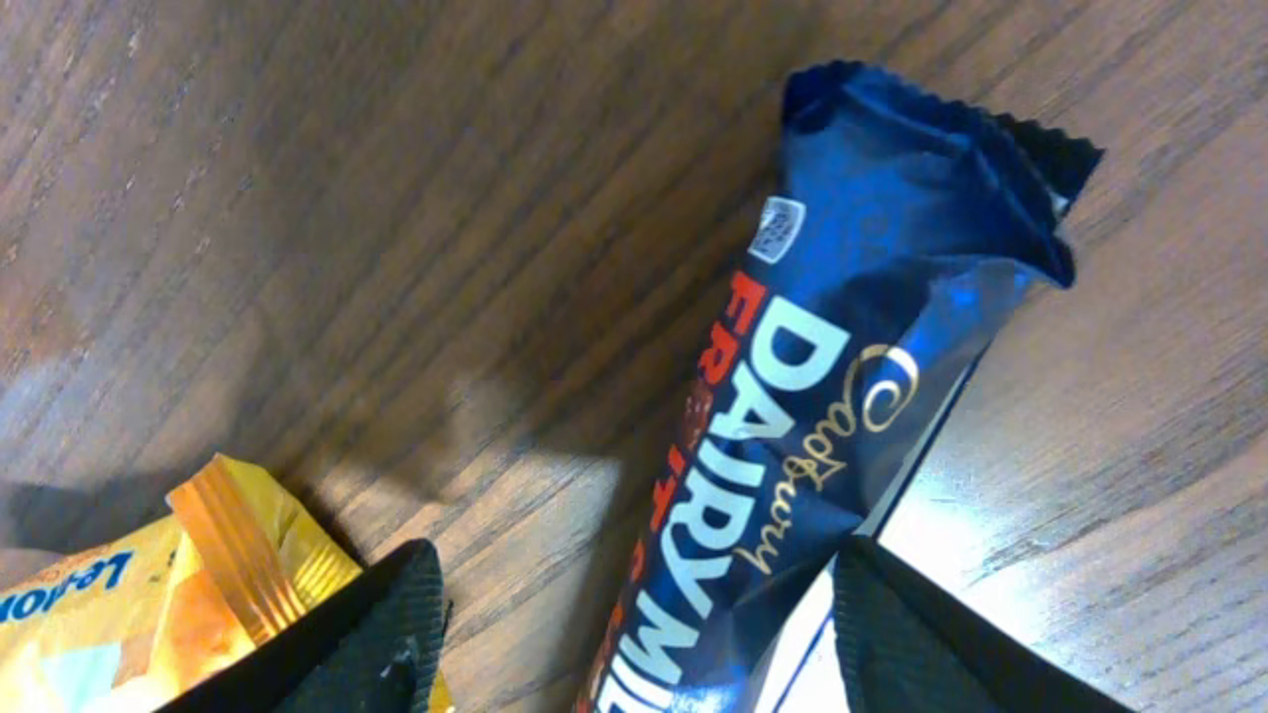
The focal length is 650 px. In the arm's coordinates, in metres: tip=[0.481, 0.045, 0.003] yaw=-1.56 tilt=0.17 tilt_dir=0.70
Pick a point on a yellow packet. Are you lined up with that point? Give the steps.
Yellow packet: pixel (143, 614)
Where the gripper would land: (626, 589)
Error right in the picture: about -0.070 m
Error up in the picture: about -0.003 m
Picture right, in the arm's axes = (cos(yaw), sin(yaw)) = (cos(-1.56), sin(-1.56)) = (0.011, -1.000)
Picture up, in the arm's axes = (-sin(yaw), cos(yaw)) = (1.000, 0.011)
Move = error right * picture right + error up * picture up = -0.070 * (0.011, -1.000) + (-0.003) * (1.000, 0.011) = (-0.004, 0.070) m
New position = tip + move = (0.481, 0.045) + (-0.004, 0.070) = (0.477, 0.115) m
Distance to move = sqrt((-0.004)^2 + 0.070^2) = 0.070 m
Lined up (within 0.02 m)? 0.070 >= 0.02, so no
